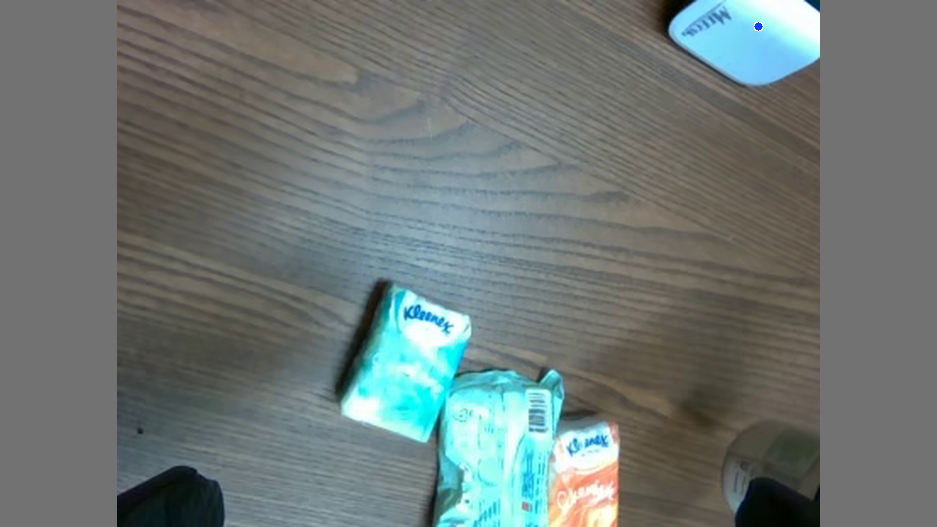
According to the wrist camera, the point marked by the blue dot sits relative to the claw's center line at 7.9 centimetres up.
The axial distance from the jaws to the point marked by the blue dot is 29.3 centimetres.
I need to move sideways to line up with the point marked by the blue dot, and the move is 16.9 centimetres to the right.
